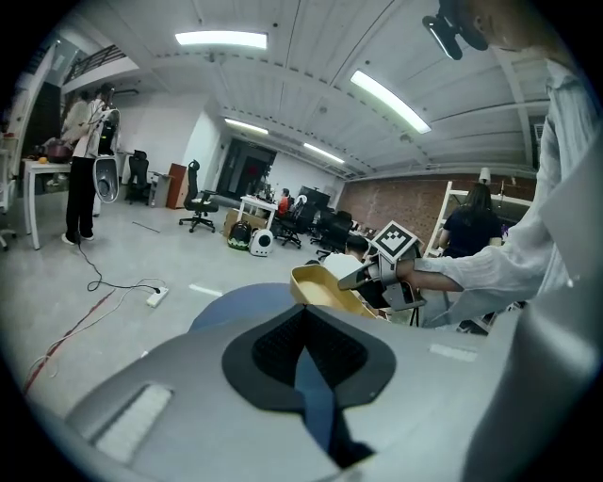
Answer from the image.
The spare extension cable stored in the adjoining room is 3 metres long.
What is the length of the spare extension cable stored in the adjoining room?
The spare extension cable is 3 metres long.
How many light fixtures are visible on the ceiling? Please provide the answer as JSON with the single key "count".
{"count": 4}
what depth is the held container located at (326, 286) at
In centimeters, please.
36
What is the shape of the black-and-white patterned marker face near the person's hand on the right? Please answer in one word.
Square
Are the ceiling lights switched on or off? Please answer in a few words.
Switched on
